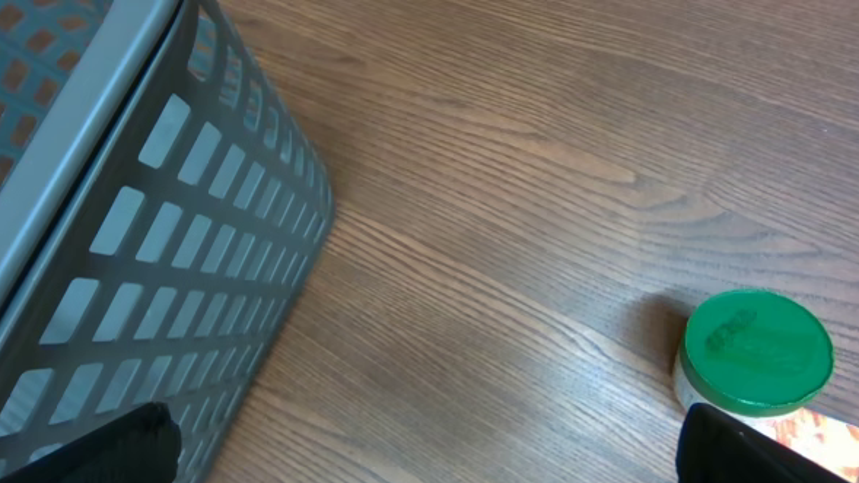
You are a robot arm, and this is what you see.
Q1. What advance is still needed to bring the fingertips level with the green-lidded jar at 754,359?
A1. 0.131m

Q2. what's the side-to-side gap from the fingers to the green-lidded jar at 754,359
A2. right by 0.184m

